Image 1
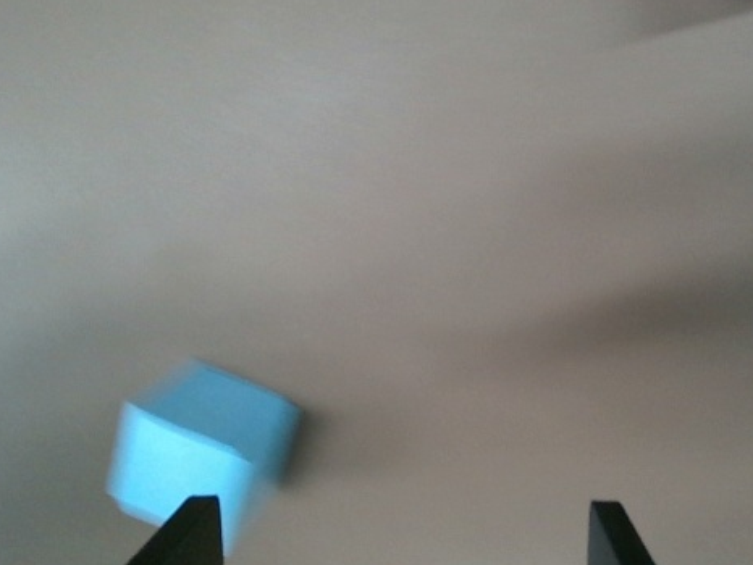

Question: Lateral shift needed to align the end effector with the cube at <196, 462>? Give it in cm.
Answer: left by 11.1

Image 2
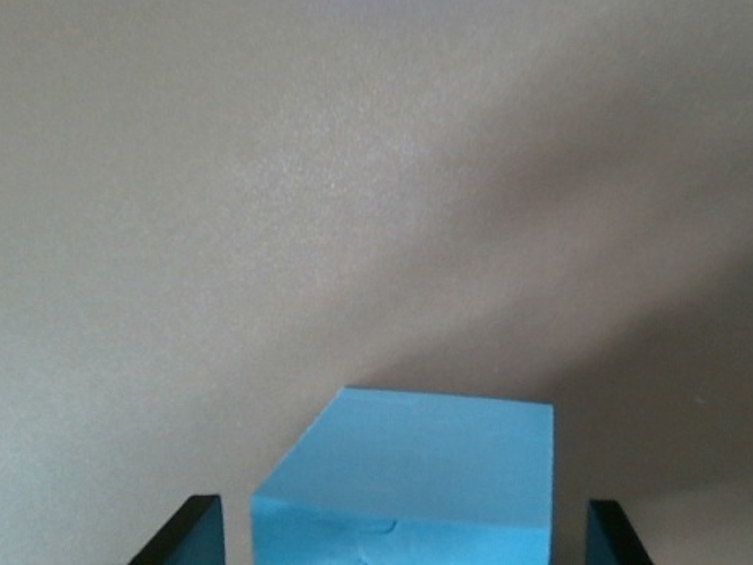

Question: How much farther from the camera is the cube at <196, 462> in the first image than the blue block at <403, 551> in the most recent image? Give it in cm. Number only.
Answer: 18.0

